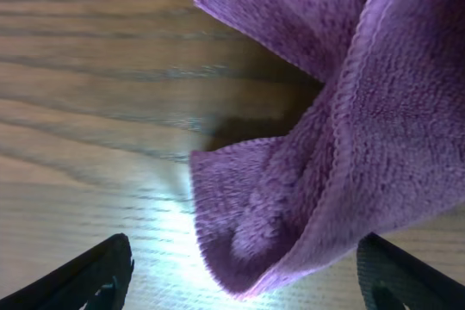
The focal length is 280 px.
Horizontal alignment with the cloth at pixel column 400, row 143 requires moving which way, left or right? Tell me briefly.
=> Easy: right.
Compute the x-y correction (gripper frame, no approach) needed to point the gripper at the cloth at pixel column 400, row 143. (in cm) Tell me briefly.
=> Move the gripper 5.7 centimeters right and 3.4 centimeters up.
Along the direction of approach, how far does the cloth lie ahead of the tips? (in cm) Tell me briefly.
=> 2.0 centimeters in the pointing direction.
